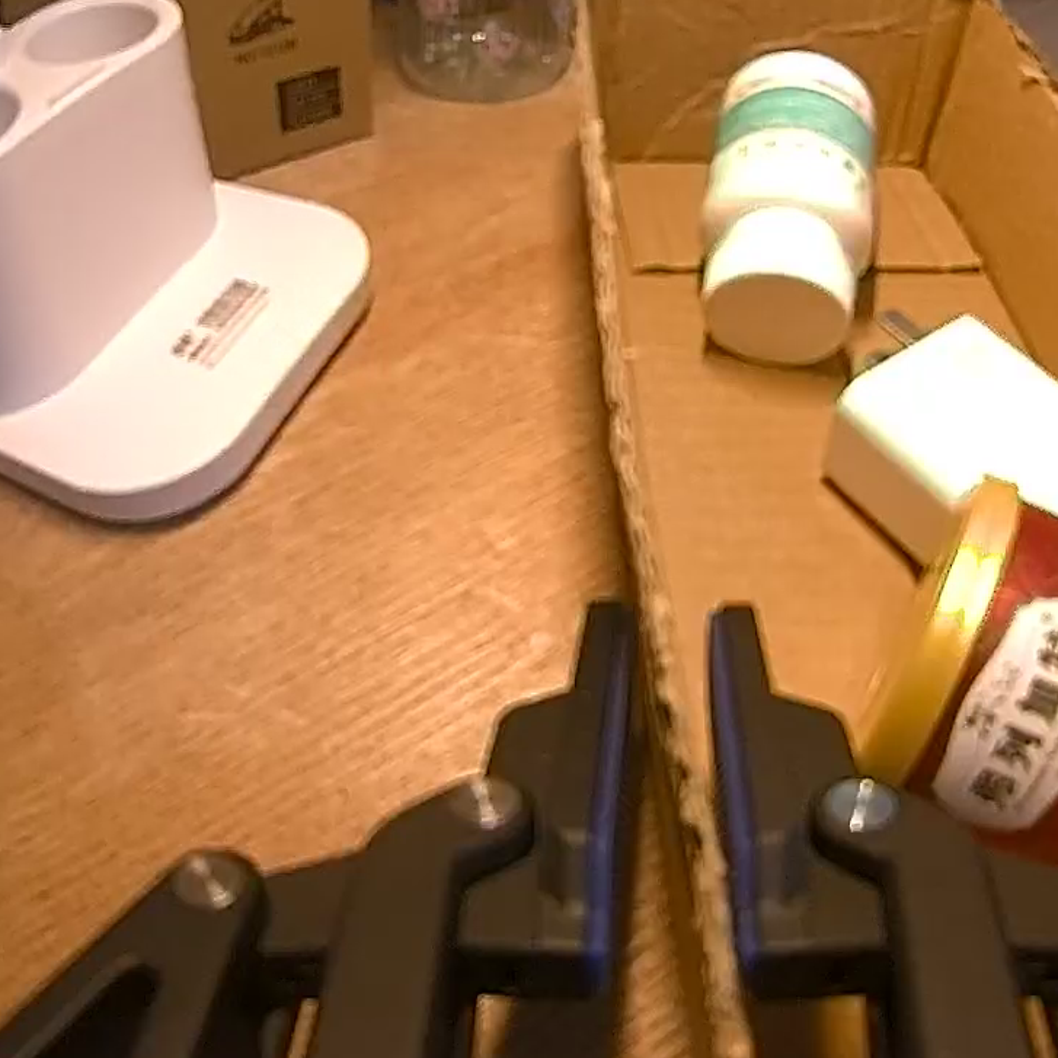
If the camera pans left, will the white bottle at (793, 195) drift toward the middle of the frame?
no

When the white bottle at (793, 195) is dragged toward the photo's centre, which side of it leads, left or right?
left

